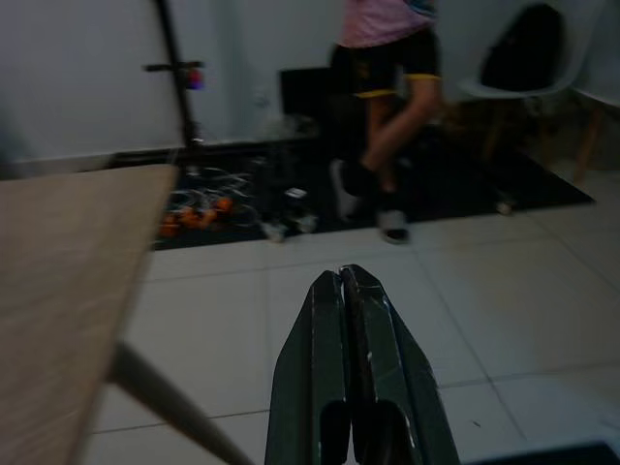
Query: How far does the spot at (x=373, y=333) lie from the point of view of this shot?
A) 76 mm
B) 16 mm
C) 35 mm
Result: A
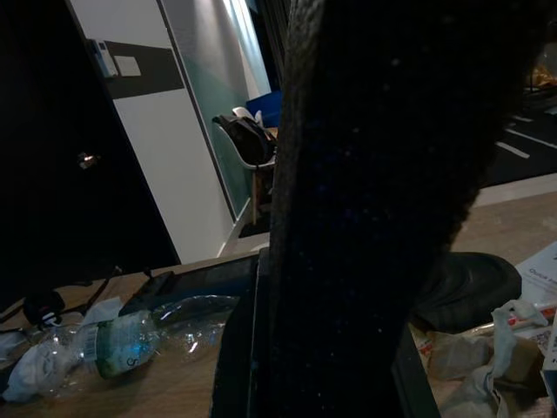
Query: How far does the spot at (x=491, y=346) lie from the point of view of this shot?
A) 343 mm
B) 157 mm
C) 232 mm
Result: C
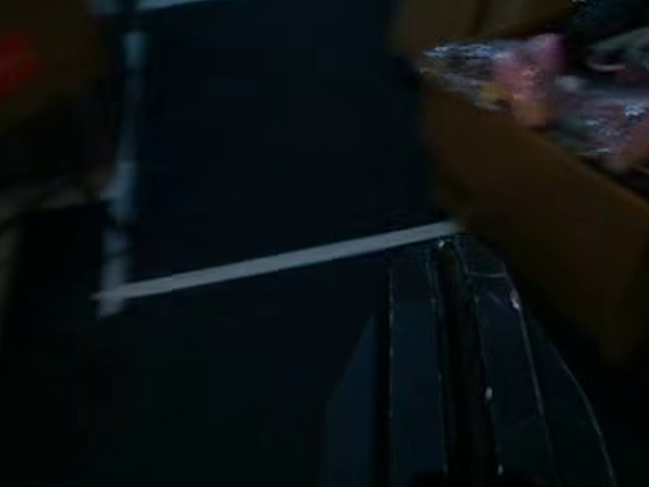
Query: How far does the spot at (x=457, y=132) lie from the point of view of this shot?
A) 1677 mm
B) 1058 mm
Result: B
